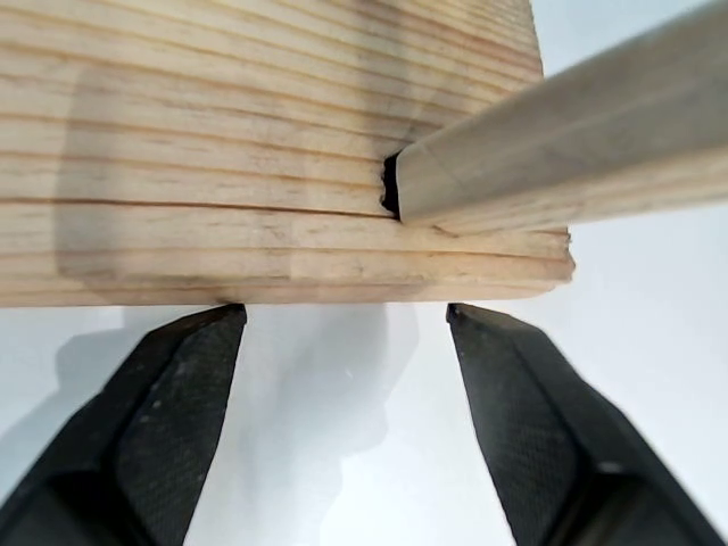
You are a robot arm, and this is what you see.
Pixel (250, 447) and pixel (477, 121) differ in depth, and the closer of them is pixel (477, 121).
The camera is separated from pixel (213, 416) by 7.9 cm.
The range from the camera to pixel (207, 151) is 8.1 cm.
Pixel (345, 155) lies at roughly 8.9 cm from the camera.
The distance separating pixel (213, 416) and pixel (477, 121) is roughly 8.7 cm.
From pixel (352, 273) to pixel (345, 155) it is 3.1 cm.
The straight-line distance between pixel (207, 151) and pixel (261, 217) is 1.9 cm.
